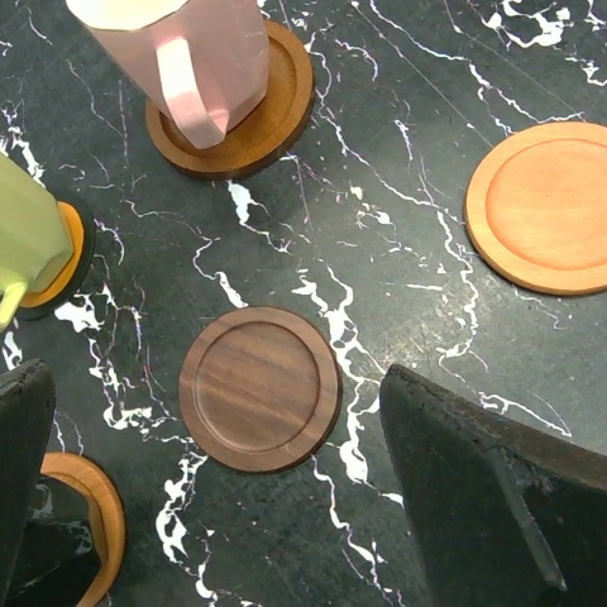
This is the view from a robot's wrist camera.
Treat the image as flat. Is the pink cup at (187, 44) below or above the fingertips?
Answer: above
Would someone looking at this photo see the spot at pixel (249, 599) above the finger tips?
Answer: no
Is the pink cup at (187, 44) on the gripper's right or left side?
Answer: left
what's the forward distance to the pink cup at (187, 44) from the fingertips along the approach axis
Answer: 15.9 centimeters
